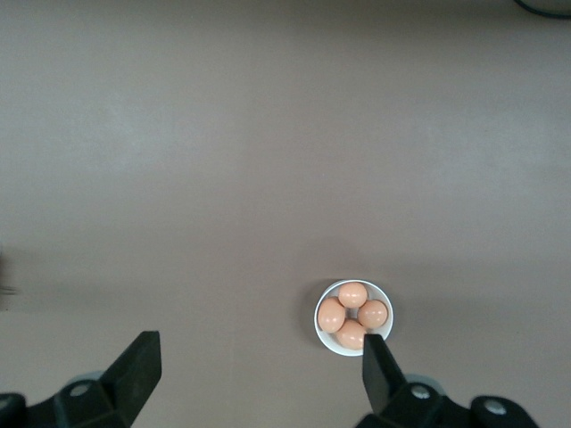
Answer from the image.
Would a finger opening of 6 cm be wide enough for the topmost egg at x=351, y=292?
yes
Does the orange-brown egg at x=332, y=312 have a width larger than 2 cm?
yes
